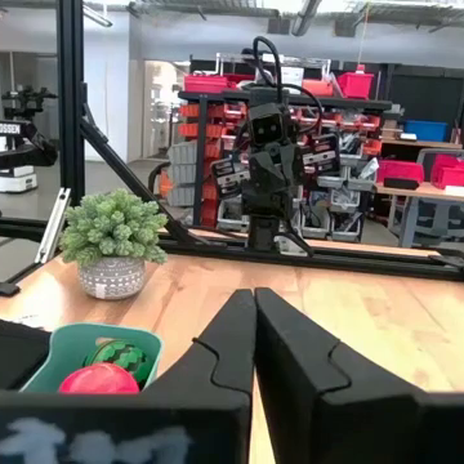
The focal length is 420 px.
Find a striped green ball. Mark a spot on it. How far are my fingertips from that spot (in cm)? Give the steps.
Where the fingertips would meet: at (251, 304), depth: about 10.9 cm
Striped green ball: at (119, 352), depth: about 35.1 cm
Forward = object depth - fingertip depth = 35.1 - 10.9 = 24.2 cm
Right of the fingertips: about -8.7 cm
Down from the fingertips: about 8.2 cm
Straight-line distance = sqrt(forward^2 + right^2 + down^2) = sqrt(24.2^2 + (-8.7)^2 + 8.2^2) = 27.0 cm
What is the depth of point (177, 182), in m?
2.683
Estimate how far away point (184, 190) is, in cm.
266.0
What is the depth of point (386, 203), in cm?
352.6
